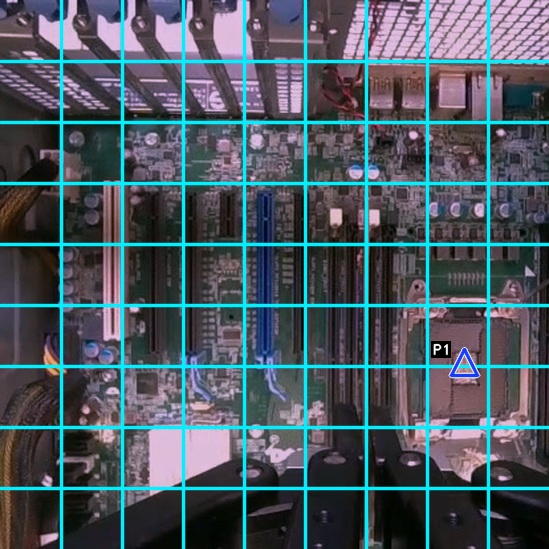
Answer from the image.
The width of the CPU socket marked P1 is 7.7 cm.
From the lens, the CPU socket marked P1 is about 30.3 cm away.
